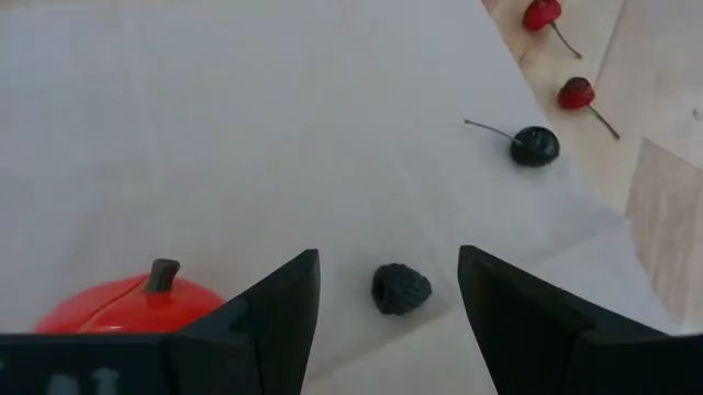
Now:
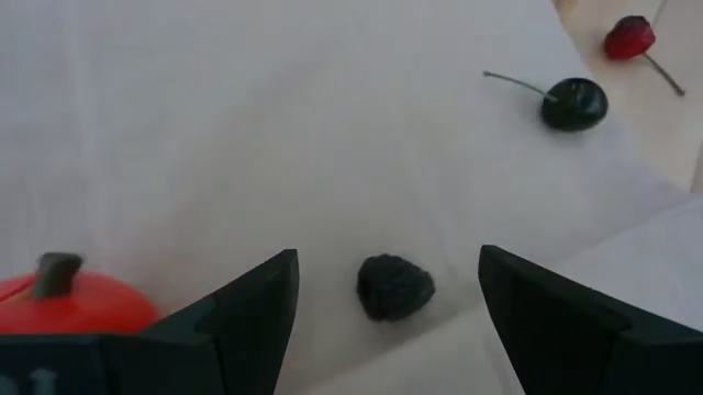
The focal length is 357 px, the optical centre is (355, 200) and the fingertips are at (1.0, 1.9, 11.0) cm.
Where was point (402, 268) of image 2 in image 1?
[407, 274]
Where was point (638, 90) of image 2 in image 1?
[585, 134]
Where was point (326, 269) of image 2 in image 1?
[348, 275]
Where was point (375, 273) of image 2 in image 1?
[387, 278]
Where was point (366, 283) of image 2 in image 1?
[380, 286]
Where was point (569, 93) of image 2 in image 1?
[530, 139]
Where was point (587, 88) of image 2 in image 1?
[543, 135]
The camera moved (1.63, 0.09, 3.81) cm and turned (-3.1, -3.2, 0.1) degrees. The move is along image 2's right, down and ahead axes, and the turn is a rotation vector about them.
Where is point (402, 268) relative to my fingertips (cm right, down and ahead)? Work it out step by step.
Same point in image 1: (407, 274)
Lens distortion: small
Corrected for the turn = (407, 274) rotated by (3.1, 3.2, -0.1) degrees = (427, 255)
Shift in x = 427 - 402 = 25 px
Pixels from centre = 427 - 355 = 72 px
Depth = (focal length * move right - pixels from centre * move ahead) / shift = (357 * 1.63 - 72 * 3.81) / 25 = (581.91 - 274.32) / 25 = 307.59 / 25 = 12.3 cm
Right of the camera = (x - centre x) * depth / focal length = (402 - 355) * 12.3 / 357 = 1.6 cm
Down from the camera = (y - centre y) * depth / focal length = (268 - 200) * 12.3 / 357 = 2.3 cm
From the fingertips = (right, down, depth) - fingertips = (1.6, 2.3, 12.3) - (1.0, 1.9, 11.0) = (0.6, 0.4, 1.3) cm
Between the fingers? maybe
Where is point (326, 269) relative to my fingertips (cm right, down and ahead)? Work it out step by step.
Same point in image 1: (348, 275)
Lens distortion: small
Corrected for the turn = (348, 275) rotated by (3.1, 3.2, -0.1) degrees = (368, 255)
Shift in x = 368 - 326 = 42 px
Pixels from centre = 368 - 355 = 13 px
Depth = (focal length * move right - pixels from centre * move ahead) / shift = (357 * 1.63 - 13 * 3.81) / 42 = (581.91 - 49.53) / 42 = 532.38 / 42 = 12.7 cm
Right of the camera = (x - centre x) * depth / focal length = (326 - 355) * 12.7 / 357 = -1.0 cm
Down from the camera = (y - centre y) * depth / focal length = (269 - 200) * 12.7 / 357 = 2.5 cm
From the fingertips = (right, down, depth) - fingertips = (-1.0, 2.5, 12.7) - (1.0, 1.9, 11.0) = (-2.0, 0.6, 1.7) cm
Between the fingers? maybe
